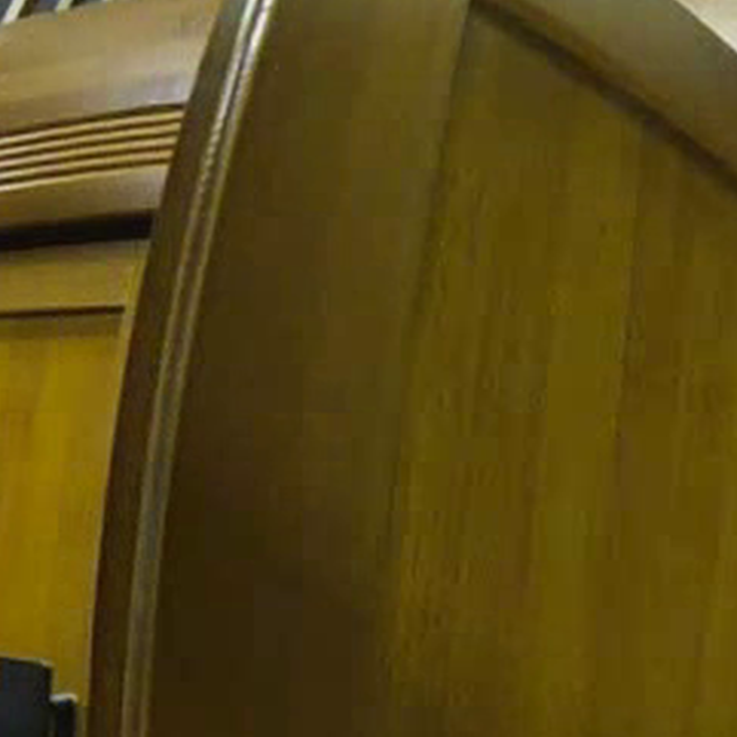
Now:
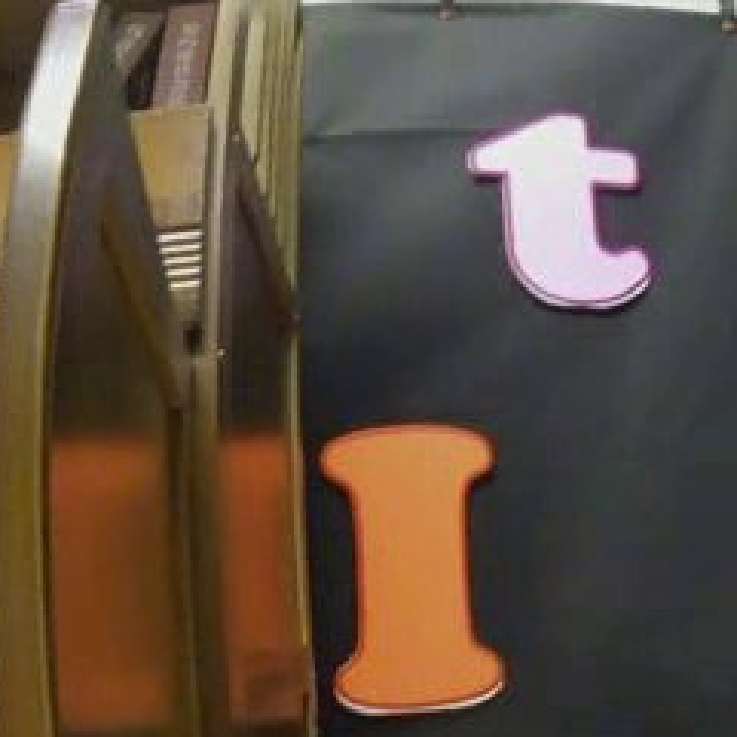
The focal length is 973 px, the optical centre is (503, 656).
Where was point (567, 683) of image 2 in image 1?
out of view
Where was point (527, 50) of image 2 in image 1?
out of view
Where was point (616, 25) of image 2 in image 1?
out of view
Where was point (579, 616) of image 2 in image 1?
out of view
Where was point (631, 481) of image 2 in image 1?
out of view
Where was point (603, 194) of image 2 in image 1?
out of view
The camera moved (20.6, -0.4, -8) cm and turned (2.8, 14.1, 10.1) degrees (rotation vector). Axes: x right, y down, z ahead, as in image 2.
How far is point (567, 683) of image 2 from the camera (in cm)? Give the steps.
Match in image 1: out of view, so can't triangulate
Depth ≈ 101.6 cm
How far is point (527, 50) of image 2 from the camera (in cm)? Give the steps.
Match in image 1: out of view, so can't triangulate
Depth ≈ 101.6 cm
